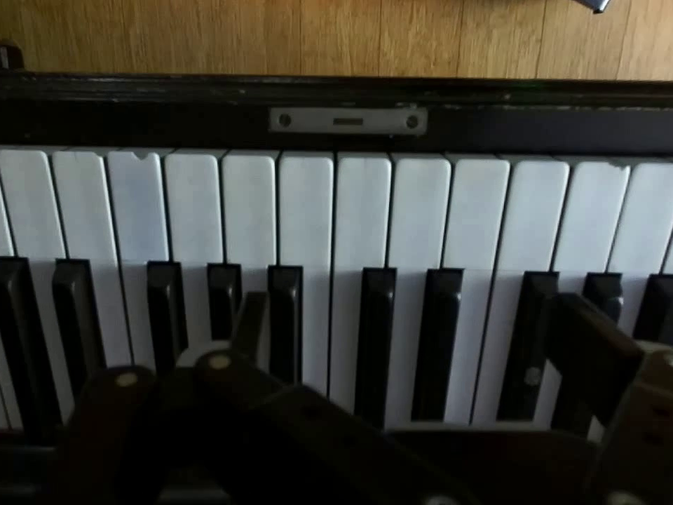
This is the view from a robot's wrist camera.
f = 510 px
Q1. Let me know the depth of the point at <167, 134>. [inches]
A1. 8.8 in.

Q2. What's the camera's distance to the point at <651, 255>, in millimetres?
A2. 226 mm.

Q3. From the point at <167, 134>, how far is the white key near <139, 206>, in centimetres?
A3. 3.5 cm.

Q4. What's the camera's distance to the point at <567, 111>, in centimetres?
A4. 22.4 cm.

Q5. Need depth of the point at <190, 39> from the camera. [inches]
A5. 33.9 in.

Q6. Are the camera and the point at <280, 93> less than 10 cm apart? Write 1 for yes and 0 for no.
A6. 0

